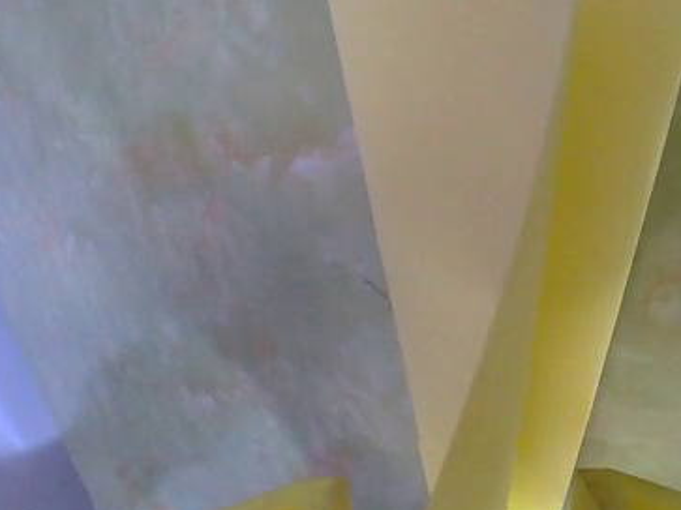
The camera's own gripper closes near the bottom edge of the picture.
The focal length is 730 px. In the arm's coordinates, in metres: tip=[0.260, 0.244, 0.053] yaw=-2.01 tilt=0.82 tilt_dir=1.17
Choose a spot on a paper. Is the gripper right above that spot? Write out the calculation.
Paper: at (511, 72)
Going straight down, the gripper lands at: (641, 368)
Gap right in the image: about -0.026 m
Gap up in the image: about 0.045 m
Image right, in the arm's axes = (cos(yaw), sin(yaw)) = (cos(-2.01), sin(-2.01)) = (-0.425, -0.905)
Image up, in the arm's axes = (-sin(yaw), cos(yaw)) = (0.905, -0.425)
Move = gap right * image right + gap up * image up = -0.026 * (-0.425, -0.905) + 0.045 * (0.905, -0.425) = (0.052, 0.004) m
Goal = tip + move = (0.260, 0.244) + (0.052, 0.004) = (0.312, 0.248) m
Length of the move = sqrt(0.052^2 + 0.004^2) = 0.052 m
Lined up (within 0.02 m)? 0.052 >= 0.02, so no
